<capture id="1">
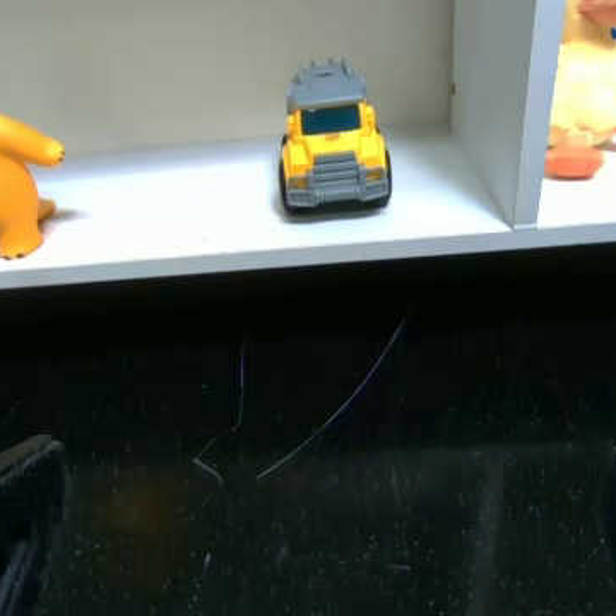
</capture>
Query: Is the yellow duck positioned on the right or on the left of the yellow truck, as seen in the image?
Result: right
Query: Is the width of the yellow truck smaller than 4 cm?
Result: no
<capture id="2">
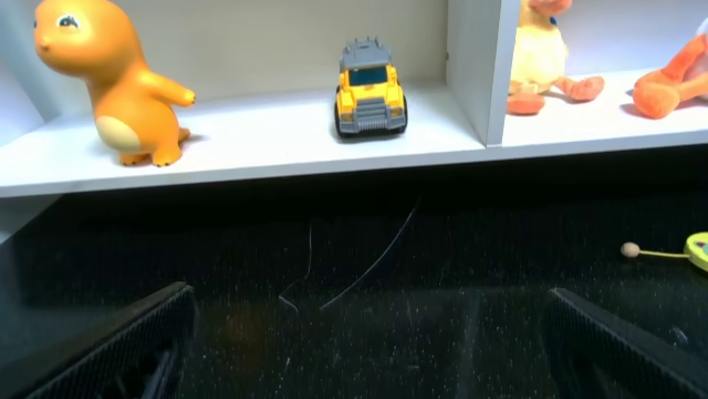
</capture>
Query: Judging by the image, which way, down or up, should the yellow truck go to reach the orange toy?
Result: up
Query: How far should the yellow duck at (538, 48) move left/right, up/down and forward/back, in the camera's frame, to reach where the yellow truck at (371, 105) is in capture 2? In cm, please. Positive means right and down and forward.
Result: [-15.9, 6.4, -3.6]
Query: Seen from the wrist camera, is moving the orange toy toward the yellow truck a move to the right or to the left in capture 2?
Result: right
